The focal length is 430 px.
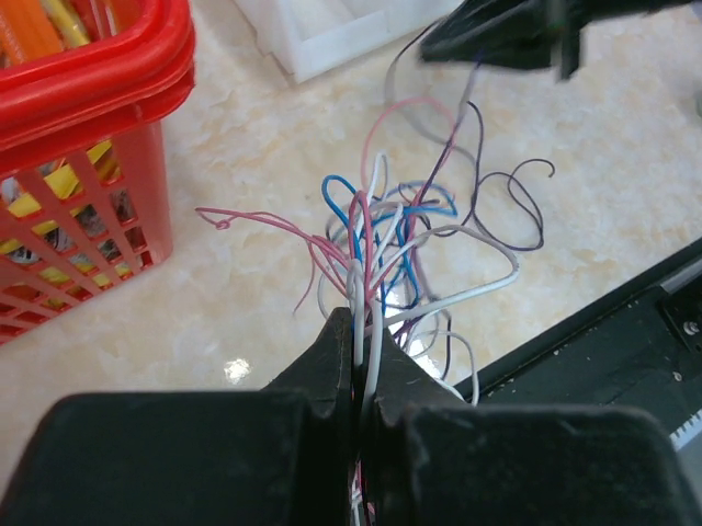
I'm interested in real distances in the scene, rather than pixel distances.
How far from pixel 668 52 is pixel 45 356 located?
0.738 meters

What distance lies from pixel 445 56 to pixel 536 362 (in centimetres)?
26.3

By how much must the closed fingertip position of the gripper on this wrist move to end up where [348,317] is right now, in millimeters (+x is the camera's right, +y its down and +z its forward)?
(-4, -2, -15)

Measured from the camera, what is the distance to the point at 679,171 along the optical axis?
0.484 metres

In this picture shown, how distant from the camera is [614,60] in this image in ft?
1.674

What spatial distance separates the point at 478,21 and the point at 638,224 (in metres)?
0.308

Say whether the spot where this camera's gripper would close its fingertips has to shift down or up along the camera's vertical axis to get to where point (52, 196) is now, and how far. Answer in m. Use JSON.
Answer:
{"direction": "up", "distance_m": 0.043}

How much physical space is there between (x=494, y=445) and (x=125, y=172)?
0.572 feet

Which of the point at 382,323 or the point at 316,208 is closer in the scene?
the point at 382,323

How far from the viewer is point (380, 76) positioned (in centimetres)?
42.2

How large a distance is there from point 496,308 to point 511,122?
0.662 ft

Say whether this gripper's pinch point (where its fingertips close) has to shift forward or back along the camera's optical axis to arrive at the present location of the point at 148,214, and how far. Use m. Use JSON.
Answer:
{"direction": "forward", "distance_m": 0.067}

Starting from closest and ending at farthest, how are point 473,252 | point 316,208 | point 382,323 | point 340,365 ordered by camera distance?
point 340,365 → point 382,323 → point 316,208 → point 473,252

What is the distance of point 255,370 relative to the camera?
1.051 ft

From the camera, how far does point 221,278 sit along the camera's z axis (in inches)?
13.11

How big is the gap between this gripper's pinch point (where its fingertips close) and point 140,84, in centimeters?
9.5

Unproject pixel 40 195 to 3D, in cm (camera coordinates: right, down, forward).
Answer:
(-11.1, -2.4, 14.9)

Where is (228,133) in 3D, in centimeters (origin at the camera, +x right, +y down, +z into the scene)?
(-11.0, -11.2, 36.7)

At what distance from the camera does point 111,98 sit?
10.8 cm

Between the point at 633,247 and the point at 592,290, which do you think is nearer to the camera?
the point at 592,290

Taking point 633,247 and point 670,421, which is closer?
point 670,421

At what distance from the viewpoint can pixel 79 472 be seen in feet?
0.100

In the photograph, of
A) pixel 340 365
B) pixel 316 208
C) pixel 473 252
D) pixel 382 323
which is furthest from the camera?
pixel 473 252

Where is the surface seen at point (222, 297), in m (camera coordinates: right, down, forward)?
(-0.103, 0.026, 0.329)

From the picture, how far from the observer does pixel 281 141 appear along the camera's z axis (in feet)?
1.236

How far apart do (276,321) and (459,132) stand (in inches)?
10.14

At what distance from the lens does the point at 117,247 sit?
0.232 m
